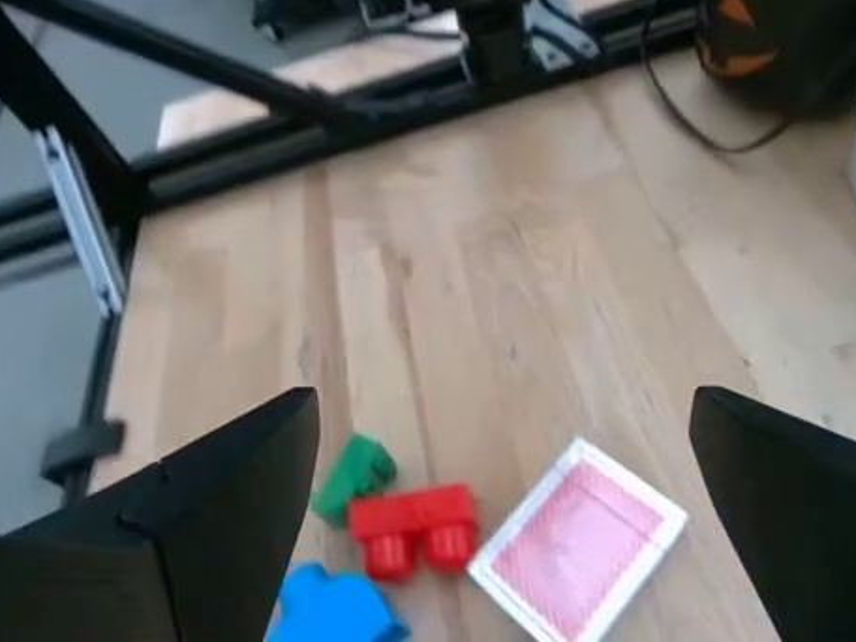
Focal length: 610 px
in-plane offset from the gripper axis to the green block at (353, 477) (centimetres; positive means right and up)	[-6, -14]
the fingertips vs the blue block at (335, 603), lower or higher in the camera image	higher
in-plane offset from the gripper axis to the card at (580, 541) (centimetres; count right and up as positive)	[5, -15]
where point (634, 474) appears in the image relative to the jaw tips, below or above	below
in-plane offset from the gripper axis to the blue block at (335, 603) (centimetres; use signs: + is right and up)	[-6, -18]
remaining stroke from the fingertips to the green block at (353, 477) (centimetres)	18
